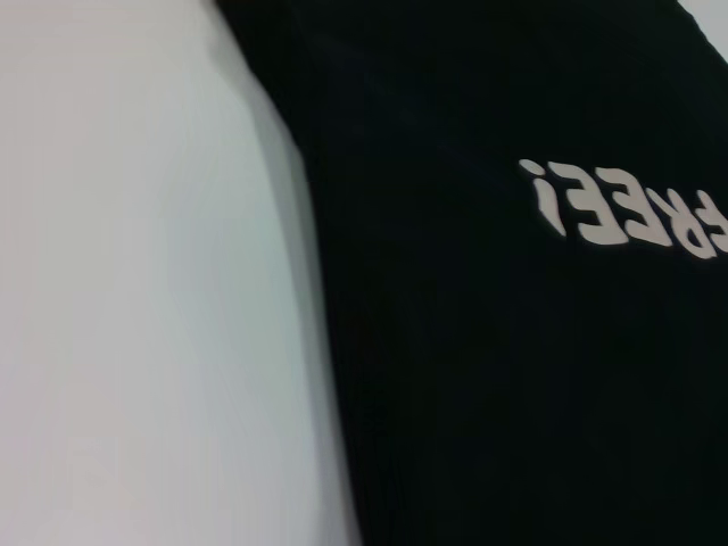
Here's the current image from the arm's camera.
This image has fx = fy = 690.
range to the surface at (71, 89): 0.24 m.
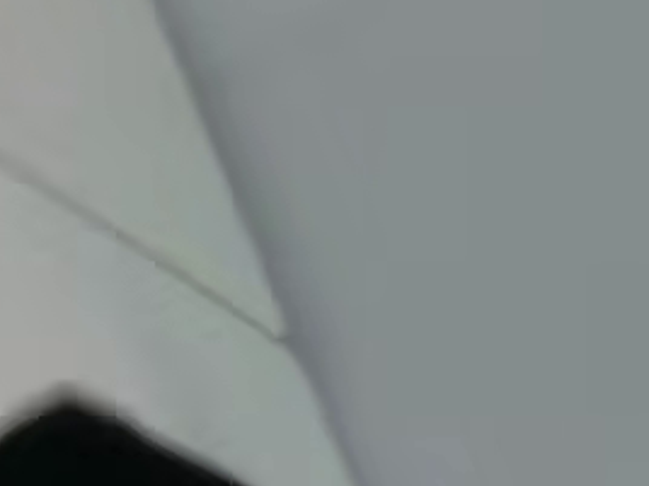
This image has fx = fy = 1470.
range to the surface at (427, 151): 0.83 m.
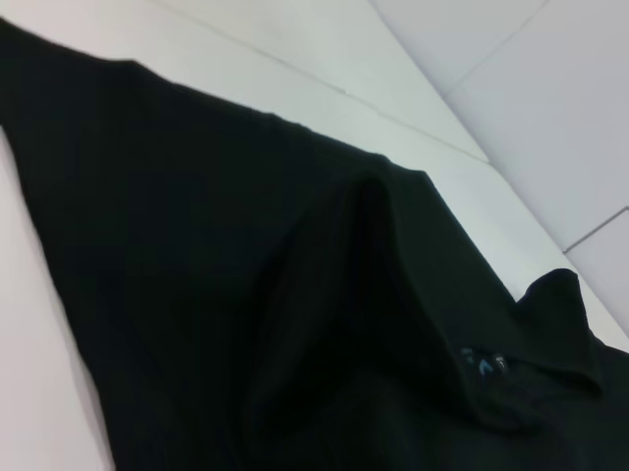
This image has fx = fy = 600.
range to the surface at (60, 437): 0.21 m.
